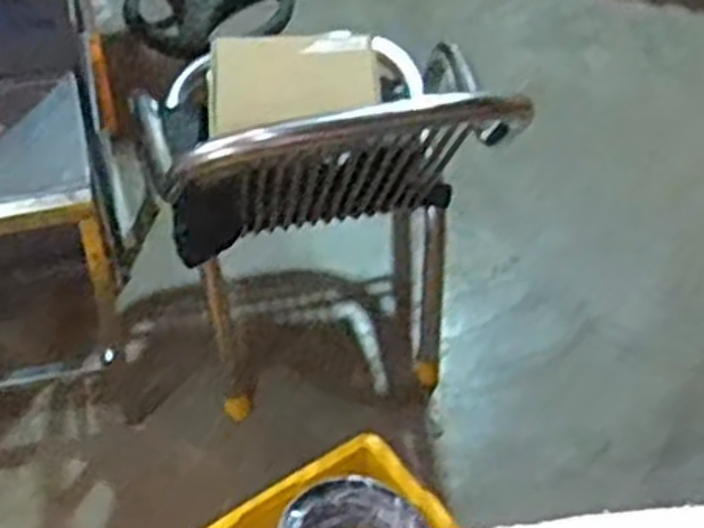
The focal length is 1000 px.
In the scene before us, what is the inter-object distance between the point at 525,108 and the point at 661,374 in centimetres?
77.6

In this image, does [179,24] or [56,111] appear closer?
[56,111]

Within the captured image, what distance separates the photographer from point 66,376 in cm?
165.1

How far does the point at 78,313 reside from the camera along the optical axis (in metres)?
1.685

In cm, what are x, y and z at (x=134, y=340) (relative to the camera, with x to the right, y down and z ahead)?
(-39.1, 13.8, 176.4)

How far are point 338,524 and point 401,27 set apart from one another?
1.319 meters

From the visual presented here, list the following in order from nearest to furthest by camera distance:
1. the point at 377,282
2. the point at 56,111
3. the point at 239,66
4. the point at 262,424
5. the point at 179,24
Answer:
the point at 56,111, the point at 239,66, the point at 262,424, the point at 377,282, the point at 179,24

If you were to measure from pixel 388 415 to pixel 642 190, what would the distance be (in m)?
0.744

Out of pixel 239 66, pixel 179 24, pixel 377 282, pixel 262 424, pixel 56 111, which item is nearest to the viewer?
pixel 56 111

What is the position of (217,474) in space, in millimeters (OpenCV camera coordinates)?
(-229, 357, 1680)

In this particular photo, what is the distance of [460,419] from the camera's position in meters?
1.725

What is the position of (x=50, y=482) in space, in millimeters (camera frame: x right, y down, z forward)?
(-499, 362, 1614)

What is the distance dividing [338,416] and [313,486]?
46.0 centimetres

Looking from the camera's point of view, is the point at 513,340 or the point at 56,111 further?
the point at 513,340

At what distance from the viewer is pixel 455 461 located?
1678mm

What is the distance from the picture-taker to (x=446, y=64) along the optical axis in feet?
5.348

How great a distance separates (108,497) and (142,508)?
6.0 centimetres

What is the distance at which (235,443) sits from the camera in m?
1.704

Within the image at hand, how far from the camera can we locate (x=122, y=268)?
5.867 feet

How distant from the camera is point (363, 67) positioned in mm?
1613

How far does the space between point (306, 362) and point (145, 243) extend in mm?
404

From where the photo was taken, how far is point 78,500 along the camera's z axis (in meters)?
1.615

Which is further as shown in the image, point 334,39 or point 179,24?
point 179,24
